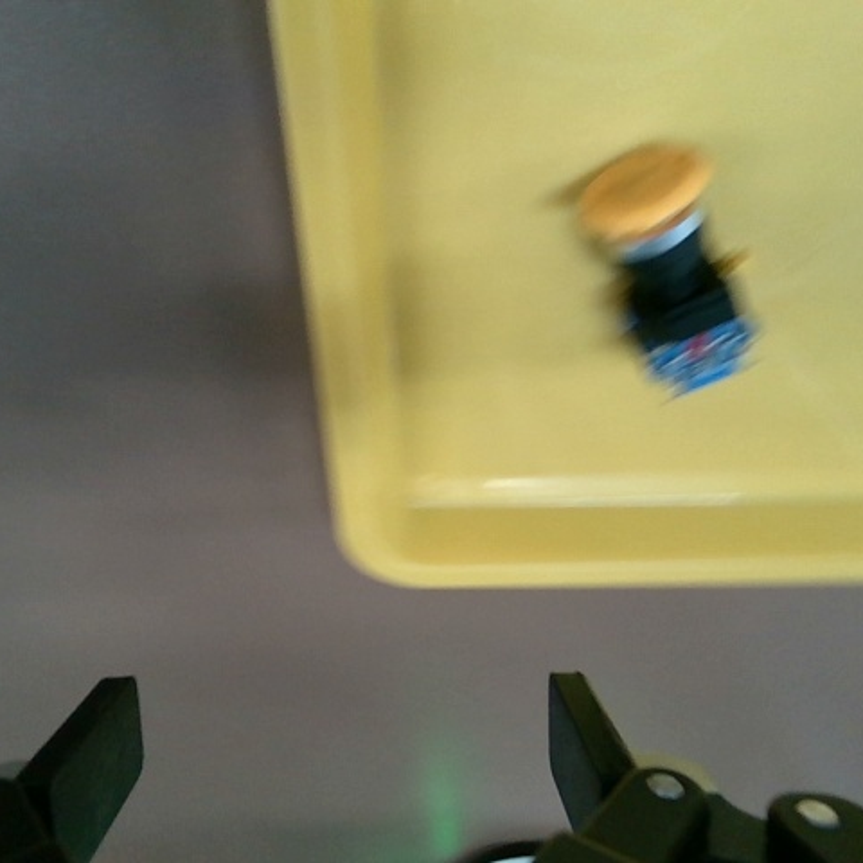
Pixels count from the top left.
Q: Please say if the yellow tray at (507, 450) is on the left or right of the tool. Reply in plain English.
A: Aligning the TCP with the yellow tray requires a shift to the right.
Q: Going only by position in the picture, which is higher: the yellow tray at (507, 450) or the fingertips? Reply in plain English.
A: The yellow tray at (507, 450) is higher in the picture.
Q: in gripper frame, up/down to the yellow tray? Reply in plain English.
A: The up/down move of the end effector in its own frame that lines it up with the yellow tray is 4 centimeters up.
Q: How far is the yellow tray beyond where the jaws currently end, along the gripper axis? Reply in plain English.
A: Depth-wise, along the approach, the yellow tray lies in front of the fingers by 14 centimeters.
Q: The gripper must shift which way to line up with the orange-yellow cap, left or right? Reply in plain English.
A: The lateral correction needed for the orange-yellow cap is to the right.
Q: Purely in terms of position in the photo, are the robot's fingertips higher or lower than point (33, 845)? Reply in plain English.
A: In the photo, the robot's fingertips appear higher than point (33, 845).
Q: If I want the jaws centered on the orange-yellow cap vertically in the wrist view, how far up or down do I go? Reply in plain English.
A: To bring the jaws onto the orange-yellow cap vertically in the wrist view, the gripper should travel 13 centimeters up.
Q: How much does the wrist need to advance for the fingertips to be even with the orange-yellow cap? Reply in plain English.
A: Depth-wise, along the approach, the orange-yellow cap lies in front of the fingers by 5 centimeters.
